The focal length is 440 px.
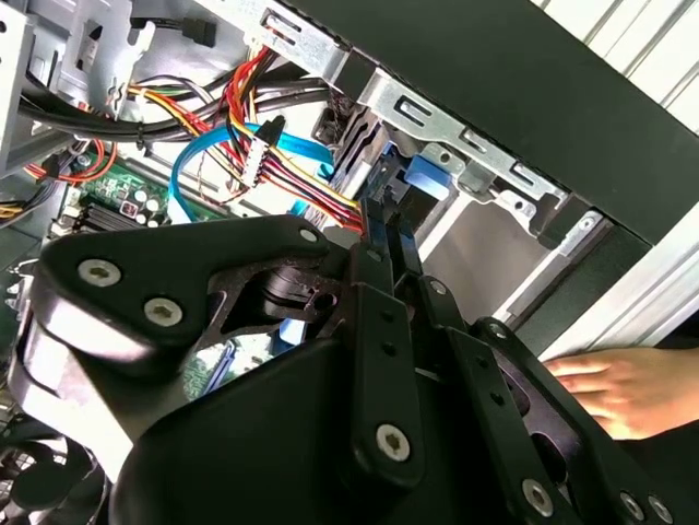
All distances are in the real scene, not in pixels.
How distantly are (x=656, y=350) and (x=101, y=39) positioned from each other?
1.621ft

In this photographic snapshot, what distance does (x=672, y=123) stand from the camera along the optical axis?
137mm

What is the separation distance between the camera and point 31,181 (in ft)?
1.02

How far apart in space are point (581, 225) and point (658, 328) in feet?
1.06

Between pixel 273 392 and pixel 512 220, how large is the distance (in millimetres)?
196

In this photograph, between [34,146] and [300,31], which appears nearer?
[300,31]

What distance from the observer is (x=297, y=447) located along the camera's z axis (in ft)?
0.21

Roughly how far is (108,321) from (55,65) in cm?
28.9

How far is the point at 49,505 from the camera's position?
31.0 centimetres

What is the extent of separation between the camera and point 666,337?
41.4cm

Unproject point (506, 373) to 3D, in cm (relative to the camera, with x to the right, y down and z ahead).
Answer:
(4.1, 2.9, 11.2)

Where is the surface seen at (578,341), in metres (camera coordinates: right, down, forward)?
(0.218, 0.076, 0.405)

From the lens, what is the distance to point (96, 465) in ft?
1.18

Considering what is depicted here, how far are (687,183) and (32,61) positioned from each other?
13.94 inches

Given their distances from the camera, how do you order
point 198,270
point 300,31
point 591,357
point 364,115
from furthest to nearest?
point 591,357 > point 364,115 > point 300,31 > point 198,270

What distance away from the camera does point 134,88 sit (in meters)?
0.23

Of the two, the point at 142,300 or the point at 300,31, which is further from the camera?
the point at 300,31

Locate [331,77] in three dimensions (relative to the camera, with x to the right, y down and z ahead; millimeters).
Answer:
(-5, -57, 133)

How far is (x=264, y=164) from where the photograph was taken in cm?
15.0

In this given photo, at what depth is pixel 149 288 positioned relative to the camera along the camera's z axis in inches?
2.88

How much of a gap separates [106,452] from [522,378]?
92mm

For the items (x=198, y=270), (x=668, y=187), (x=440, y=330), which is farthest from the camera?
(x=668, y=187)

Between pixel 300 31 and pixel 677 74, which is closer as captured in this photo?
pixel 300 31
